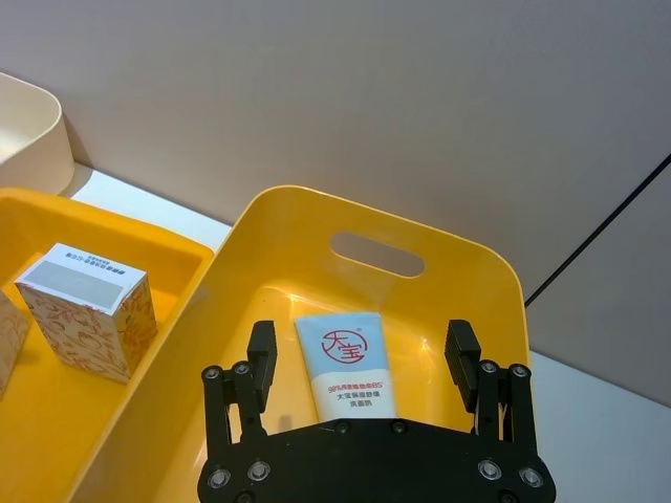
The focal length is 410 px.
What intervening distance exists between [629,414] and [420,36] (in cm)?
37.9

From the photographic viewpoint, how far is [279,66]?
0.29 m

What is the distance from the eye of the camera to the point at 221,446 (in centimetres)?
12.4

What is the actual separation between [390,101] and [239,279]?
0.561 ft

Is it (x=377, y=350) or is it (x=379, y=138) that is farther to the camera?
(x=377, y=350)

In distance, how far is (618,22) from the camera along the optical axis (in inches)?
8.14

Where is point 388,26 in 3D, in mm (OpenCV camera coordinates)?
(31, -135, 246)

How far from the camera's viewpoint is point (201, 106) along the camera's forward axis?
0.34 m

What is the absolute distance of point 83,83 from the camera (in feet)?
1.19

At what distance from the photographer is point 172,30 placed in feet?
0.98

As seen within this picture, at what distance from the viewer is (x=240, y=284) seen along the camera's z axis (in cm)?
32.7

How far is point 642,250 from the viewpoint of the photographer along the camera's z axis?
11.41 inches

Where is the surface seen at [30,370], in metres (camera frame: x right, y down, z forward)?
(-0.225, 0.087, 0.299)

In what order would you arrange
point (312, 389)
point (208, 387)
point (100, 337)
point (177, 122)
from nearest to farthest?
point (208, 387) → point (100, 337) → point (312, 389) → point (177, 122)

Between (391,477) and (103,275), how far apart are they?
0.21m

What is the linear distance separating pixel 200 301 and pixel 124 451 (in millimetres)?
88

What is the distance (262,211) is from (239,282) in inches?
2.37

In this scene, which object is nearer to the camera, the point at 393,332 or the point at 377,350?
the point at 377,350

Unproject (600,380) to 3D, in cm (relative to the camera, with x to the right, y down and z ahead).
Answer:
(25.4, 12.5, 39.4)

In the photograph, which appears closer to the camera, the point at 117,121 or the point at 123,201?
the point at 117,121

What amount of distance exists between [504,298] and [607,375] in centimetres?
18.5

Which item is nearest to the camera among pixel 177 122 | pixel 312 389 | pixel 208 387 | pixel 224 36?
pixel 208 387

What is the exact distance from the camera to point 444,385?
352 mm
